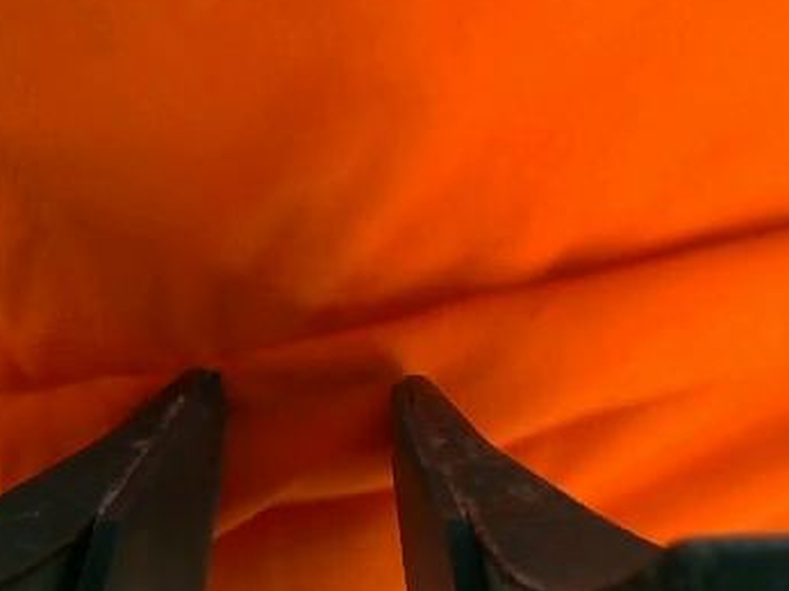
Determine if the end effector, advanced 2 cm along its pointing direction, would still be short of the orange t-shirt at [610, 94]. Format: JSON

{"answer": true}

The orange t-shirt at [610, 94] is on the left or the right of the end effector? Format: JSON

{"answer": "right"}

